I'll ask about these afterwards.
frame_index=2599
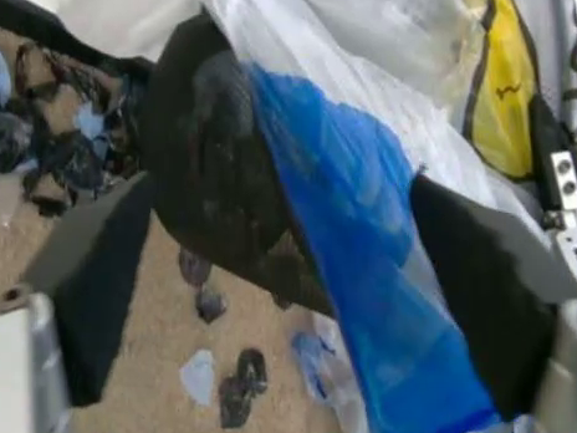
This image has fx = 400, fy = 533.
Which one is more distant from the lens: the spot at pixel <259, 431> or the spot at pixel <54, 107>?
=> The spot at pixel <259, 431>.
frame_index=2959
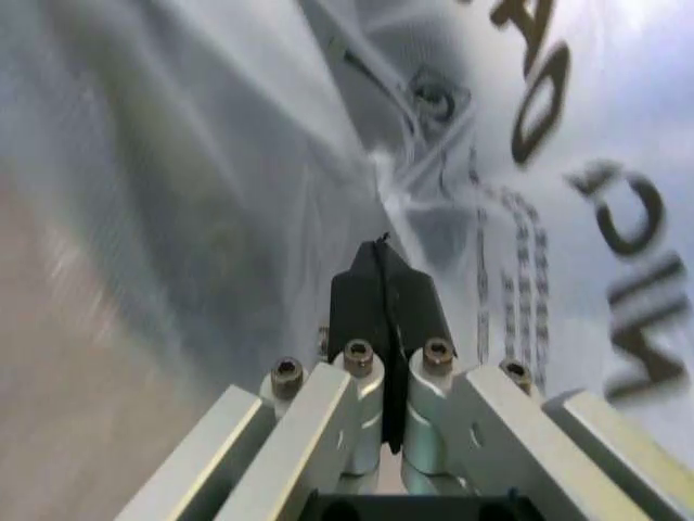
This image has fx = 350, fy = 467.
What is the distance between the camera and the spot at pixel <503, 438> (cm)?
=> About 6.6 cm.
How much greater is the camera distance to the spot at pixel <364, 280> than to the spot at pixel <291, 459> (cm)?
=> About 6.2 cm.
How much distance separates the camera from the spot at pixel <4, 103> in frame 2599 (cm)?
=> About 44.3 cm.
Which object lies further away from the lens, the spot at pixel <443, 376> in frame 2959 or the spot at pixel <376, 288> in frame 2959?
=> The spot at pixel <376, 288> in frame 2959.
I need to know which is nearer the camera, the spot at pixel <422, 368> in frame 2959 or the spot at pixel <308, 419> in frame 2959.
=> The spot at pixel <308, 419> in frame 2959.
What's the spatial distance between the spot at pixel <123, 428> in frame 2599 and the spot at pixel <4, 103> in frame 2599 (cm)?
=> About 32.9 cm.
